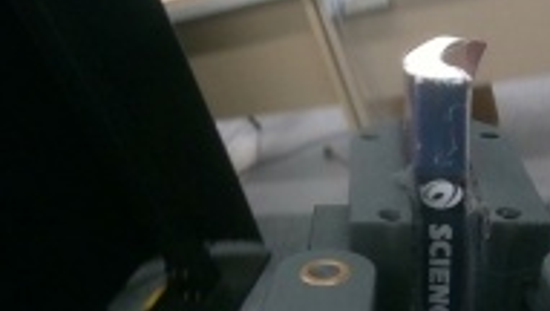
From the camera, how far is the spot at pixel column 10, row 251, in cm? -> Roughly 147 cm from the viewpoint.
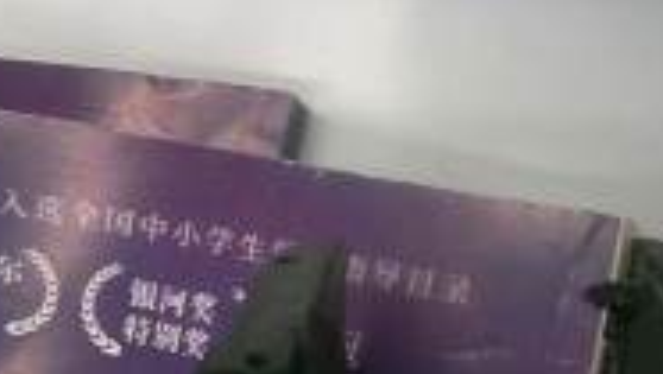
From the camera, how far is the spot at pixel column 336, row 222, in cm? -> Roughly 10 cm from the viewpoint.
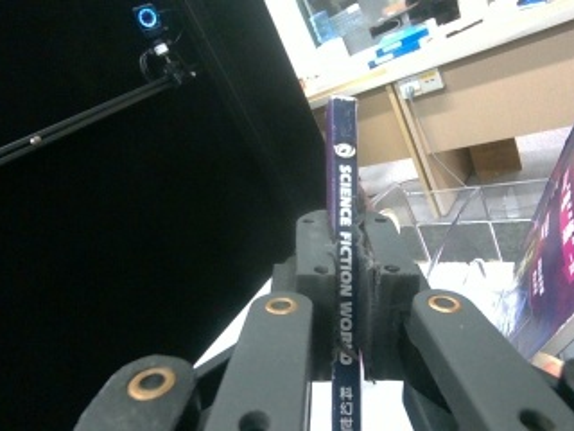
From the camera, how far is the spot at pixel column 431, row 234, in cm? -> Roughly 42 cm from the viewpoint.
